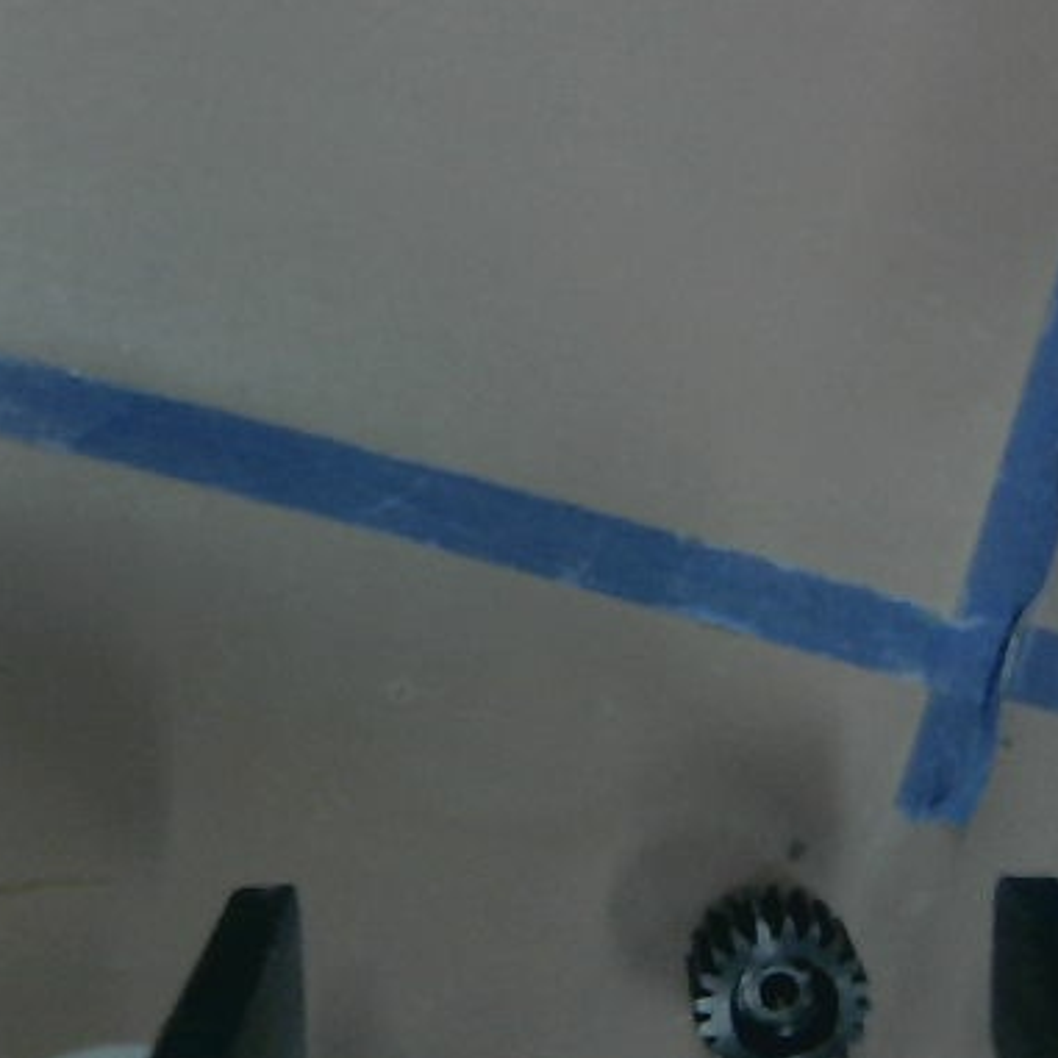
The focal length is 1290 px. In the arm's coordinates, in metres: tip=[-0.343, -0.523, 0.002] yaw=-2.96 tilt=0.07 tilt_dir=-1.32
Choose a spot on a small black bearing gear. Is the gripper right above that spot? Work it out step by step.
Small black bearing gear: at (776, 976)
Going straight down, the gripper lands at: (637, 900)
Offset right in the picture ≈ 0.017 m
Offset up in the picture ≈ -0.007 m
Picture right, in the arm's axes = (cos(yaw), sin(yaw)) = (cos(-2.96), sin(-2.96)) = (-0.984, -0.181)
Picture up, in the arm's axes = (-sin(yaw), cos(yaw)) = (0.181, -0.984)
Move = offset right × picture right + offset up × picture up = 0.017 × (-0.984, -0.181) + (-0.007) × (0.181, -0.984) = (-0.018, 0.004) m
Goal = tip + move = (-0.343, -0.523) + (-0.018, 0.004) = (-0.361, -0.519) m
Length of the move = √((-0.018)² + 0.004²) = 0.018 m
Lined up (within 0.02 m)? 0.018 < 0.02, so yes
